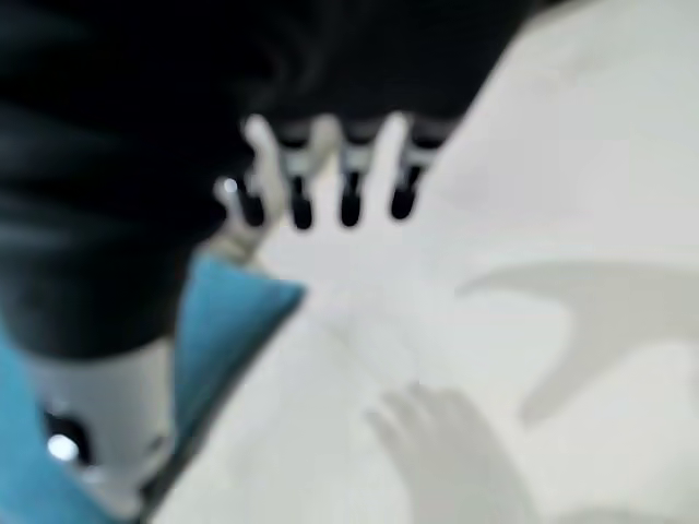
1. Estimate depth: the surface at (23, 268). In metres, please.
The camera is 0.064 metres from the surface at (23, 268).
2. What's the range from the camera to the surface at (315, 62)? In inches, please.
Roughly 2.7 inches from the viewpoint.
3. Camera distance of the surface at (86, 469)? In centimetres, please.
About 9.7 centimetres.
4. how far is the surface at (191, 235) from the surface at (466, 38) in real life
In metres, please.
Close to 0.070 metres.
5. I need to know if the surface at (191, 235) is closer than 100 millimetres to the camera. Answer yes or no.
yes
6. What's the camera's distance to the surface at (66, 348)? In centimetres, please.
That's 7.5 centimetres.
